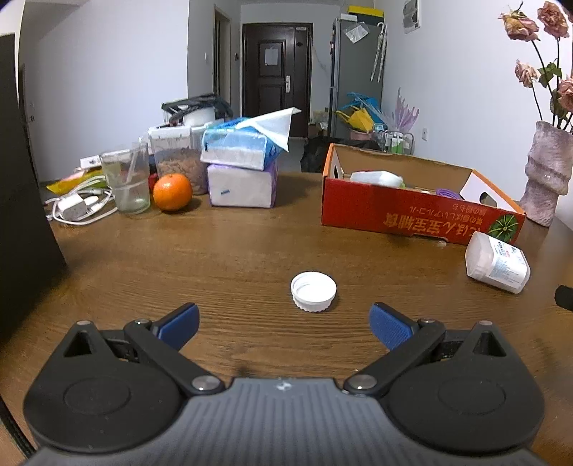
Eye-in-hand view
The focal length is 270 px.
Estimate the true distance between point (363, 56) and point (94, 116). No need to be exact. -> 307 centimeters
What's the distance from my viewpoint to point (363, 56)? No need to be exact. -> 232 centimeters
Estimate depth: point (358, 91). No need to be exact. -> 256 centimeters
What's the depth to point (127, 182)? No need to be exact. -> 37 centimeters
